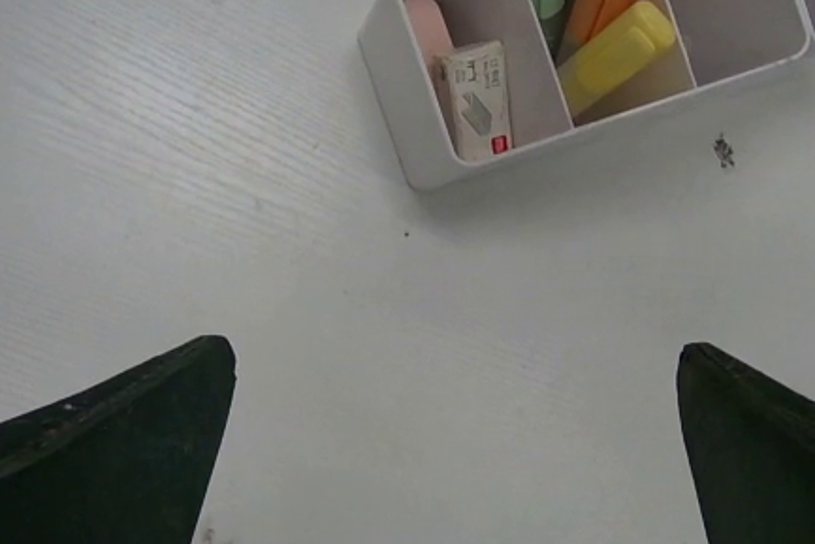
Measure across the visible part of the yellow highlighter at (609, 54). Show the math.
Real size: about 2.3 cm
Endpoints: (595, 37), (628, 78)
Apparent size = sqrt((628 - 595)^2 + (78 - 37)^2) = 53 px
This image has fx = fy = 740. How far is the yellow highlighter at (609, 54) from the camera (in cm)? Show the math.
Depth = focal length * real size / apparent size = 740 * 2.3 / 53 = 32.1 cm
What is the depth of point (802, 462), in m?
0.092
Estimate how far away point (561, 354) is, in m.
0.401
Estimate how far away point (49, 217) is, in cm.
31.7
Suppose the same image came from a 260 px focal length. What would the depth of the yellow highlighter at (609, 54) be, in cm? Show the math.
Depth = focal length * real size / apparent size = 260 * 2.3 / 53 = 11.3 cm
